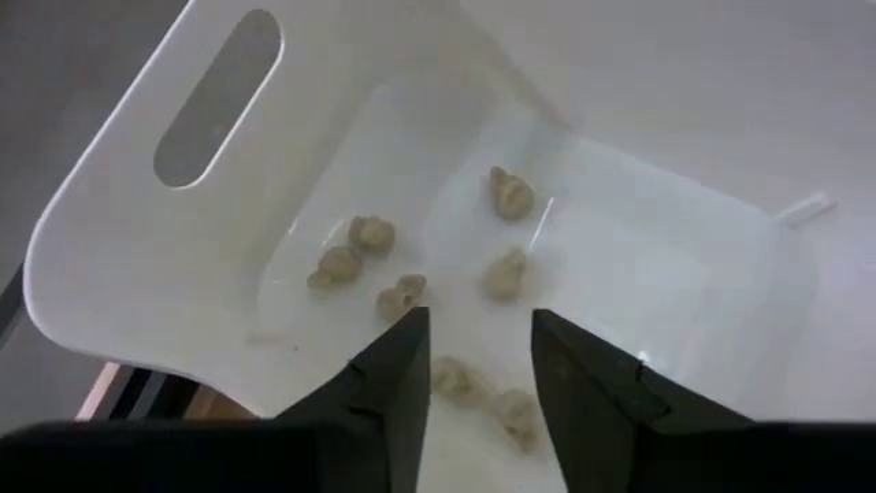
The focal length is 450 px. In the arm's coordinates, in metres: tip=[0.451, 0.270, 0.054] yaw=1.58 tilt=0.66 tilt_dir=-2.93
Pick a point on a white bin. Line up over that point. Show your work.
White bin: pixel (397, 104)
Going straight down, the gripper lands at: (492, 343)
Offset right in the image ≈ -0.033 m
Offset up in the image ≈ 0.091 m
Image right, in the arm's axes = (cos(yaw), sin(yaw)) = (cos(1.58), sin(1.58)) = (-0.009, 1.000)
Image up, in the arm's axes = (-sin(yaw), cos(yaw)) = (-1.000, -0.009)
Move = offset right × image right + offset up × image up = -0.033 × (-0.009, 1.000) + 0.091 × (-1.000, -0.009) = (-0.091, -0.034) m
Goal = tip + move = (0.451, 0.270) + (-0.091, -0.034) = (0.360, 0.236) m
Distance to move = √((-0.091)² + (-0.034)²) = 0.097 m
Lined up to begin with (within 0.02 m)? 0.097 ≥ 0.02, so no
